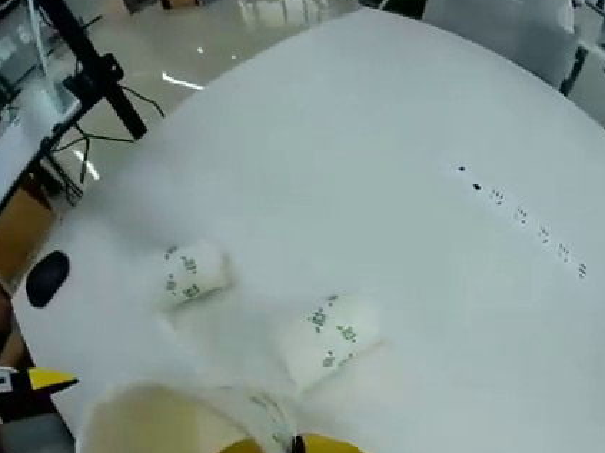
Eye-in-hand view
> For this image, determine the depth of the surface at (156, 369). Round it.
Close to 11in.
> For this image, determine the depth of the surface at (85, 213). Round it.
Close to 16in.
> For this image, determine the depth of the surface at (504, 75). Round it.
Close to 22in.
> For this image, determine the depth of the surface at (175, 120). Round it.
Close to 19in.
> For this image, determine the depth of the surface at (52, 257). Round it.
Close to 13in.
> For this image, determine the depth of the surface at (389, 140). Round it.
Close to 16in.
